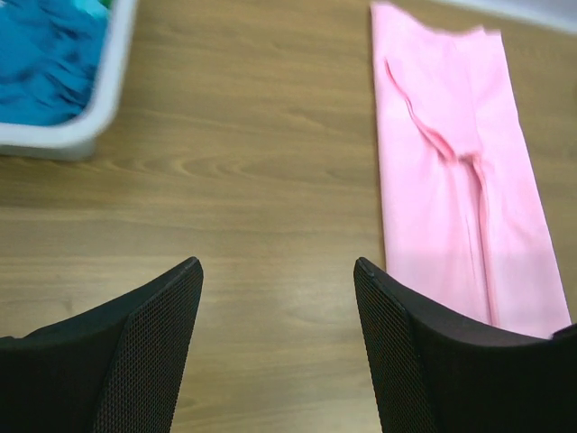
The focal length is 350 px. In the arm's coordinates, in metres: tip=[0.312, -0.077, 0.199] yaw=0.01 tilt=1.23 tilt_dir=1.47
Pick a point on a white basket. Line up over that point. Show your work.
White basket: pixel (70, 140)
Where the gripper would land: (227, 308)
Error right in the picture ≈ -0.114 m
Error up in the picture ≈ 0.090 m
Picture right, in the arm's axes = (cos(yaw), sin(yaw)) = (cos(0.01), sin(0.01)) = (1.000, 0.010)
Picture up, in the arm's axes = (-sin(yaw), cos(yaw)) = (-0.010, 1.000)
Move = error right * picture right + error up * picture up = -0.114 * (1.000, 0.010) + 0.090 * (-0.010, 1.000) = (-0.115, 0.089) m
New position = tip + move = (0.312, -0.077) + (-0.115, 0.089) = (0.197, 0.012) m
Length of the move = sqrt((-0.115)^2 + 0.089^2) = 0.145 m
Lined up already (within 0.02 m)? 0.145 >= 0.02, so no
